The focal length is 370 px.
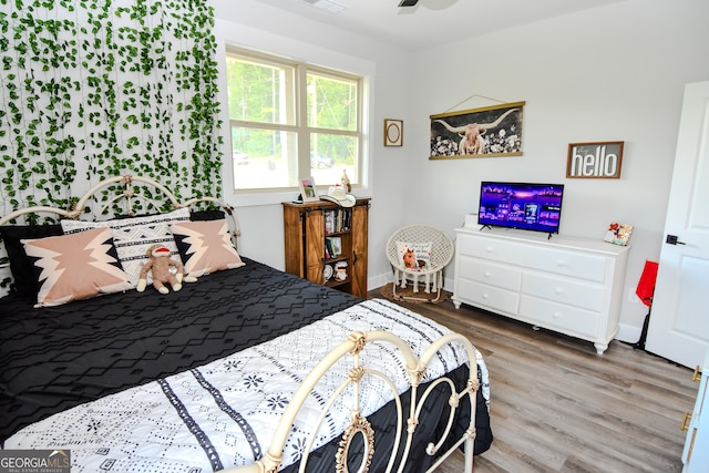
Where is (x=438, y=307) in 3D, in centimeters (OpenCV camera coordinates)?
(83, 70, 365)

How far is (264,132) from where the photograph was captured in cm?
317

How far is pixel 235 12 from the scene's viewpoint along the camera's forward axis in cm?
273

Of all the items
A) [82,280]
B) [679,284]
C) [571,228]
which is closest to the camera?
[82,280]

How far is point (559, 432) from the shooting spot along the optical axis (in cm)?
193

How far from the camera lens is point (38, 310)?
1765 mm

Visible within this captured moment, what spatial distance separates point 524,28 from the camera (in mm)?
3256

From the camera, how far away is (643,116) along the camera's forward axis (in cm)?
274

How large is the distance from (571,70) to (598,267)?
1631mm

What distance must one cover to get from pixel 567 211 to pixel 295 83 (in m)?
2.62

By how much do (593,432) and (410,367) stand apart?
143cm

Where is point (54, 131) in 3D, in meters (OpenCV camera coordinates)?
(-1.73, -0.61, 2.13)

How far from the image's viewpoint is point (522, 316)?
10.3ft

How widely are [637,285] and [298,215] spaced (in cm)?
273

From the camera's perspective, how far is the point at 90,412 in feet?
3.38

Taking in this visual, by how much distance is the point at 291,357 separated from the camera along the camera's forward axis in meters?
1.32

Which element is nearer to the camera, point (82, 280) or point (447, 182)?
point (82, 280)

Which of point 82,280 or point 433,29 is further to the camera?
point 433,29

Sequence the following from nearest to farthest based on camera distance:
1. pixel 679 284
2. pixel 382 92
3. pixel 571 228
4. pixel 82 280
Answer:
pixel 82 280, pixel 679 284, pixel 571 228, pixel 382 92

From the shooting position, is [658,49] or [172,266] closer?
[172,266]

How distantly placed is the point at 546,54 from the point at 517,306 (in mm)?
2164

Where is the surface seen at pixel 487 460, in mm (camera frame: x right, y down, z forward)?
(634, 1063, 1757)

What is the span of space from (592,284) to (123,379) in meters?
2.97
